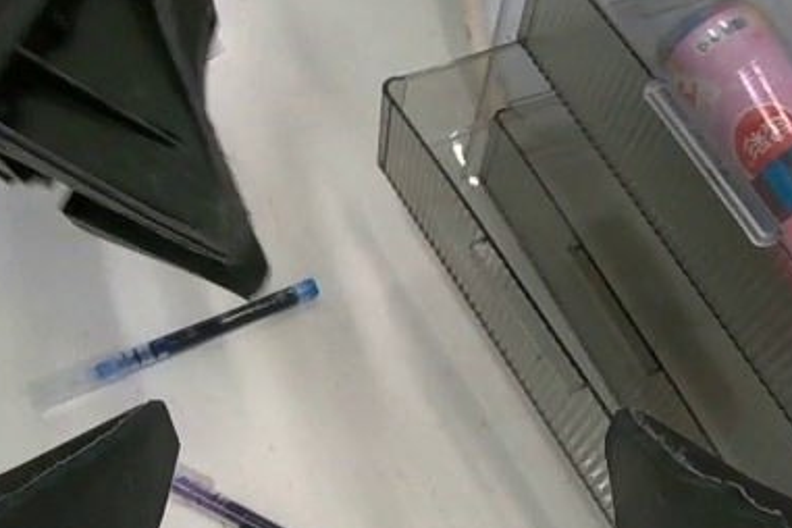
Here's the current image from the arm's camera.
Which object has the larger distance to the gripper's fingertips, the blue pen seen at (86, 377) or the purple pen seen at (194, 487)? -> blue pen
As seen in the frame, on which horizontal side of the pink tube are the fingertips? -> left
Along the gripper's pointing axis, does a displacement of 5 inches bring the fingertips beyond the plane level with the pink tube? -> no
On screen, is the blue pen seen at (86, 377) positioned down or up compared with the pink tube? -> down
